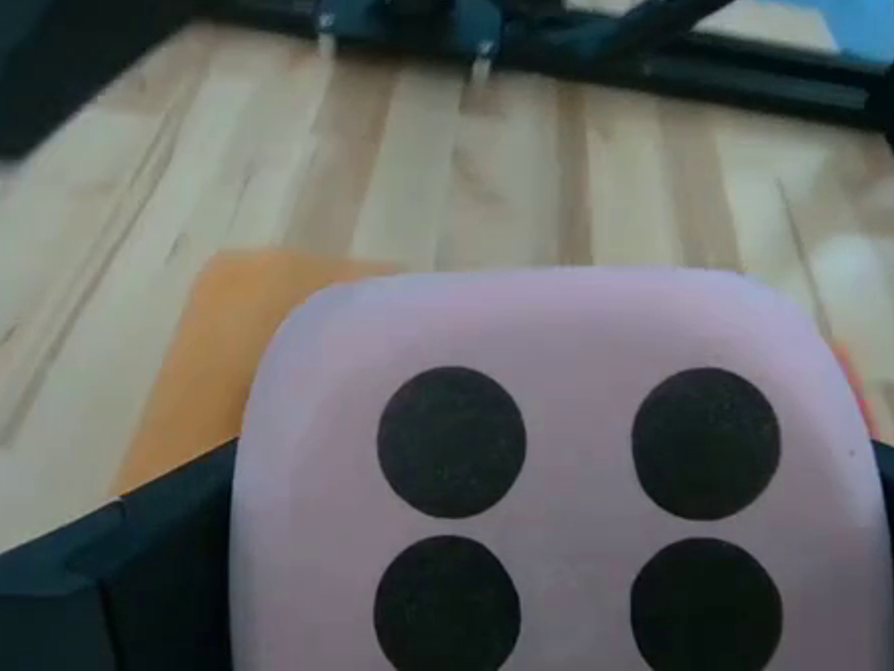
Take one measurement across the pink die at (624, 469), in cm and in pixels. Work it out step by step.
Physical span ≈ 7.6 cm
Endpoints: (236, 469), (875, 469)
Span in pixels = 875 - 236 = 639 px
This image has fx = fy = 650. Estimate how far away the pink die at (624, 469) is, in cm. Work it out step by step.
Distance from the camera = focal length × physical span / span in pixels = 650 × 7.6 / 639 = 7.7 cm
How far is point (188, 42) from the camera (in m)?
0.434
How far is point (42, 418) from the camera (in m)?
0.263
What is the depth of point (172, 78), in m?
0.408
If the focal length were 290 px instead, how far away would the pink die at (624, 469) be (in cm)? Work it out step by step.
Distance from the camera = focal length × physical span / span in pixels = 290 × 7.6 / 639 = 3.4 cm
